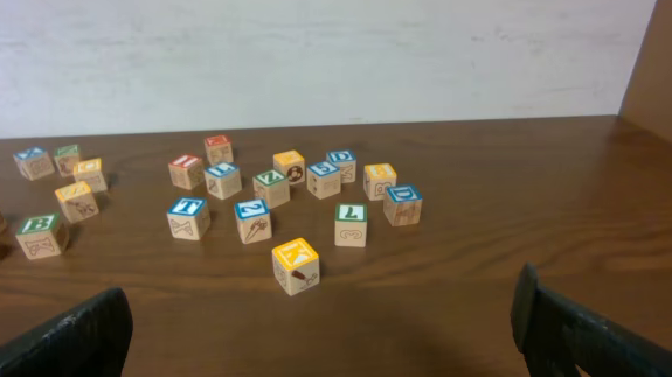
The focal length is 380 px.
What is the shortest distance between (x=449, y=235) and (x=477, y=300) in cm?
8.5

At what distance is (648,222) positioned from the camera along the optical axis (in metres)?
0.405

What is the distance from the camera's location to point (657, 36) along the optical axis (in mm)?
595

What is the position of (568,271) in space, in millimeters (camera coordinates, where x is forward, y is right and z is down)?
(341, 204, 73)

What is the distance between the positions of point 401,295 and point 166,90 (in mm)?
463

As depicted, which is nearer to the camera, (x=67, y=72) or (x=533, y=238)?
(x=533, y=238)

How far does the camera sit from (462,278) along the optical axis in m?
0.334

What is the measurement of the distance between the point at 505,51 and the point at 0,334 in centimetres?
69.2

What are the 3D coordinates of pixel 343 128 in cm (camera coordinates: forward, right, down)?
(60.9, 1.1, -9.6)

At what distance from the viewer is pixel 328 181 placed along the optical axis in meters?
0.430

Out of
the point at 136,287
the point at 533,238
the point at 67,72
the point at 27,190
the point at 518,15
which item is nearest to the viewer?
the point at 136,287

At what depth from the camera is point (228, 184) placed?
42.9 centimetres

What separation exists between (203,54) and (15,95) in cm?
29.2

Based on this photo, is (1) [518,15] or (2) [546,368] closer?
(2) [546,368]

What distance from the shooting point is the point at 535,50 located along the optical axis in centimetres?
60.3

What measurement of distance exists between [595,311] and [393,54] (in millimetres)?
423

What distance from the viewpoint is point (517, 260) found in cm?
35.2

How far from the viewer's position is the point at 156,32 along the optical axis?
52.0 cm

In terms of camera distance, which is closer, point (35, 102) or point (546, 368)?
point (546, 368)

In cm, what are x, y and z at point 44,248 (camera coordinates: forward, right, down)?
(33.9, -27.2, 5.6)

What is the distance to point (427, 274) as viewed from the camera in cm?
33.6

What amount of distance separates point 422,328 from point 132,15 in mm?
535

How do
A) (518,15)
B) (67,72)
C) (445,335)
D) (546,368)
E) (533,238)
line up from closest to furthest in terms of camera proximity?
1. (546,368)
2. (445,335)
3. (533,238)
4. (67,72)
5. (518,15)
